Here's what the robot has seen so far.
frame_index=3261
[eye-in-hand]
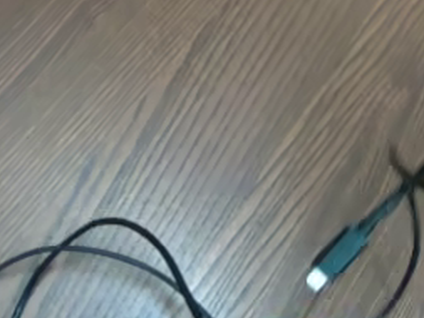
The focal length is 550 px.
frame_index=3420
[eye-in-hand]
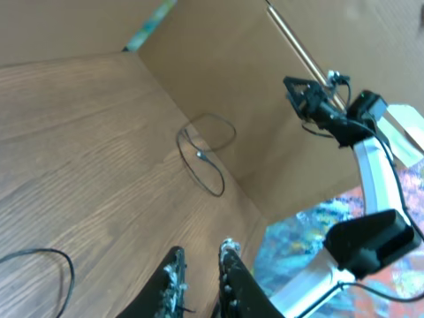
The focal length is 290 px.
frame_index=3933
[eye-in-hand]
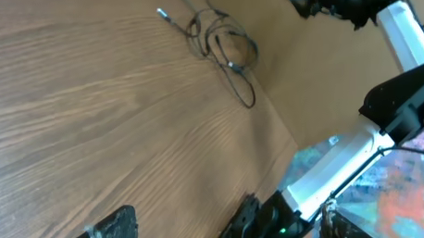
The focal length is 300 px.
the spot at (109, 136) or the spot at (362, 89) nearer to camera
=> spot at (109, 136)
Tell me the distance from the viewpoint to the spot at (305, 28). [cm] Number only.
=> 91.1
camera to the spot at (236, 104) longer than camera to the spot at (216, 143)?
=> yes
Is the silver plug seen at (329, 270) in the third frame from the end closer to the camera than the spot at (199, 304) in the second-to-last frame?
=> yes
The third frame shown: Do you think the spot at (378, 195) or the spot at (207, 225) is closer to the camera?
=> spot at (207, 225)
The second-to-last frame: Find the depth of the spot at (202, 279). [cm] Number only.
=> 72.5
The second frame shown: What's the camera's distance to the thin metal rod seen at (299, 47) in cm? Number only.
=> 82.1
